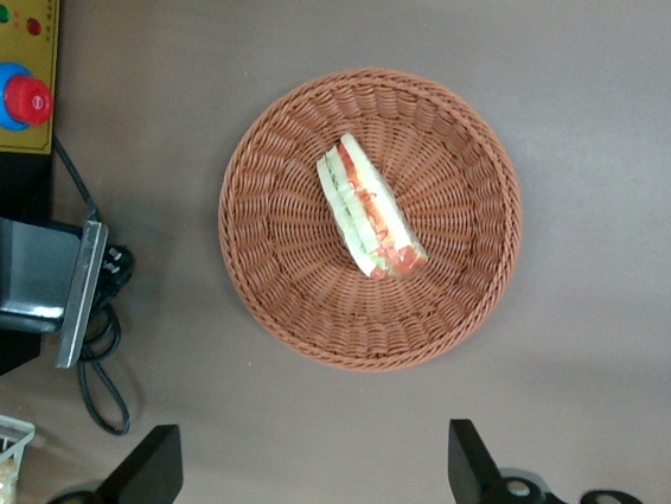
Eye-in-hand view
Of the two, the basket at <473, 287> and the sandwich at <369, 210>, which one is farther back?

basket

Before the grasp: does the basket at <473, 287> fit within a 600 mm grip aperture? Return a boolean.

true

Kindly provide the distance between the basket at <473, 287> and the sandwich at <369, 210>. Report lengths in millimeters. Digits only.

150

